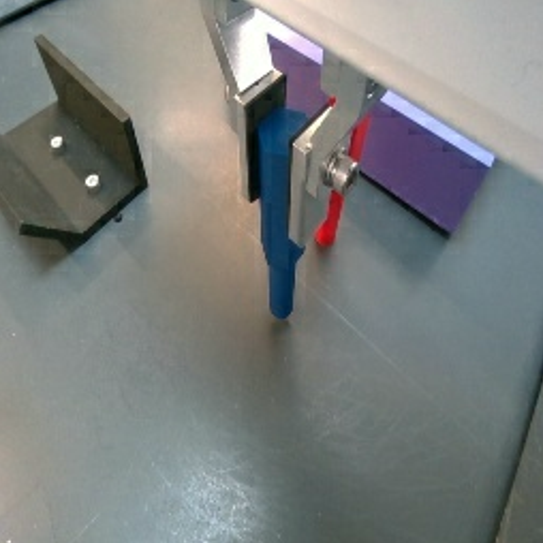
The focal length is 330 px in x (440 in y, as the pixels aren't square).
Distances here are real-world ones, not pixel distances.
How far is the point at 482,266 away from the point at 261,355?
16.5cm

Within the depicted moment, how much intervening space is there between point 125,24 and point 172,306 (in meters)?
0.29

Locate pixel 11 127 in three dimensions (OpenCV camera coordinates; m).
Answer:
(-0.229, -0.096, 0.288)

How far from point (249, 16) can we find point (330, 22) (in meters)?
0.06

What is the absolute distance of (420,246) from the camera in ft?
0.80

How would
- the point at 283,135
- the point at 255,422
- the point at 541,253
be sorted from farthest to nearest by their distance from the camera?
the point at 541,253 → the point at 255,422 → the point at 283,135

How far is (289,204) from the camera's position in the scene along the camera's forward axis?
145mm

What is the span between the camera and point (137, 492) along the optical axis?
169mm

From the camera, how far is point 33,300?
0.705 ft

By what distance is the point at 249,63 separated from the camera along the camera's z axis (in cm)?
12.9

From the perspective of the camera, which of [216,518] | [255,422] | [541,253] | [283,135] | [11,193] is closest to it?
[283,135]

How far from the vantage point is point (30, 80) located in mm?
318

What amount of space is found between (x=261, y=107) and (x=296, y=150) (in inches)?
1.02

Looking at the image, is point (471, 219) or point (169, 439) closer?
point (169, 439)

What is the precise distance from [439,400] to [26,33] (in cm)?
47.0

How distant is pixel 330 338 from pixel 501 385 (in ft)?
0.34

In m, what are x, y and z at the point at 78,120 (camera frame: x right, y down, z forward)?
(-0.165, -0.097, 0.280)

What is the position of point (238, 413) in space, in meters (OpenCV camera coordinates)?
(-0.019, 0.060, 0.188)

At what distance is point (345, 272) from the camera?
233 millimetres

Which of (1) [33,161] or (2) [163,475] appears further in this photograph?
(1) [33,161]

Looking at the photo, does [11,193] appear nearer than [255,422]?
No

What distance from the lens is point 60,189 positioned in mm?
249

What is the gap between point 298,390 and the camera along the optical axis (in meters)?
0.20
